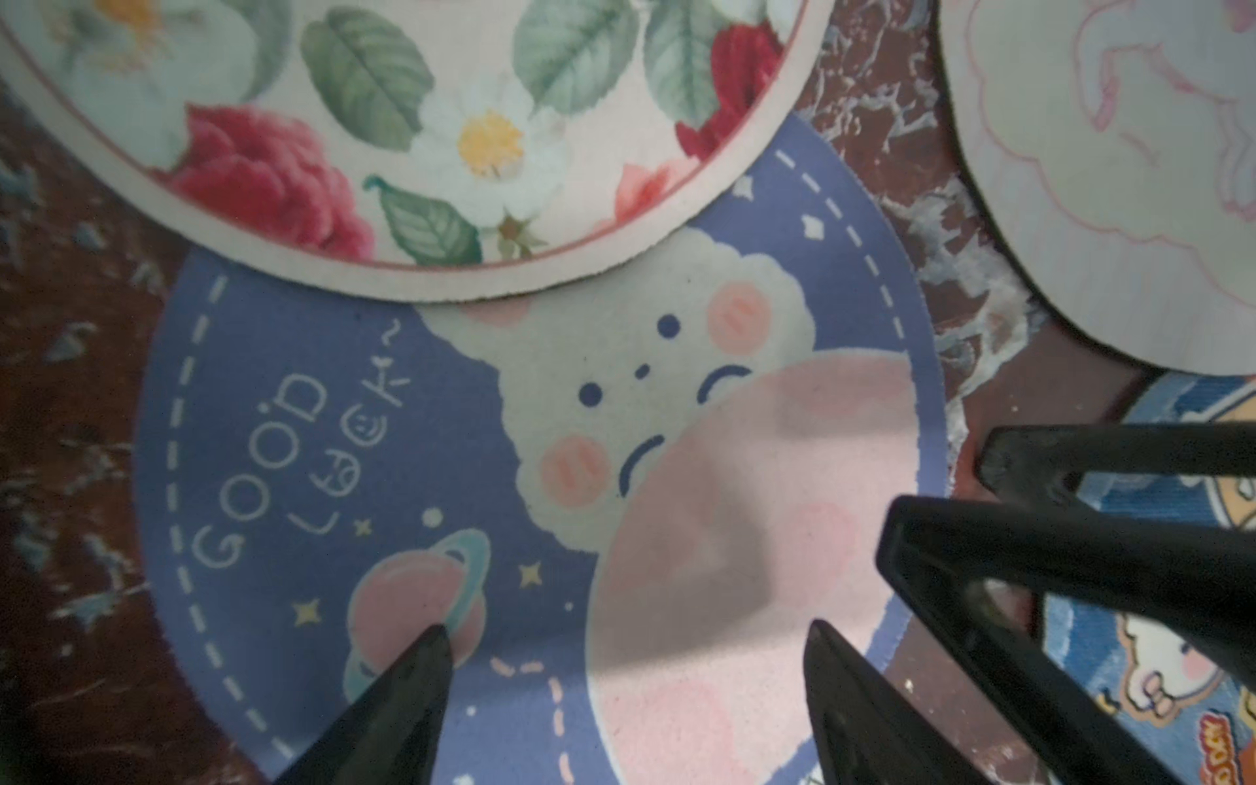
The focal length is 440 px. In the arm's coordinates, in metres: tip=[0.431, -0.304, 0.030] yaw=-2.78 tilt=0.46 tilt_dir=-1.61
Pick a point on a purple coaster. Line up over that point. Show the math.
Purple coaster: pixel (407, 442)
Where the gripper would land: (620, 617)
Offset right in the image ~ -0.045 m
Offset up in the image ~ 0.040 m
Image right, in the arm's axes = (cos(yaw), sin(yaw)) = (cos(-2.78), sin(-2.78)) = (-0.935, -0.354)
Image up, in the arm's axes = (-sin(yaw), cos(yaw)) = (0.354, -0.935)
Move = offset right * image right + offset up * image up = -0.045 * (-0.935, -0.354) + 0.040 * (0.354, -0.935) = (0.056, -0.021) m
Goal = tip + move = (0.431, -0.304) + (0.056, -0.021) = (0.487, -0.325) m
Length of the move = sqrt(0.056**2 + (-0.021)**2) = 0.060 m
Already lined up (within 0.02 m)? 0.060 >= 0.02, so no
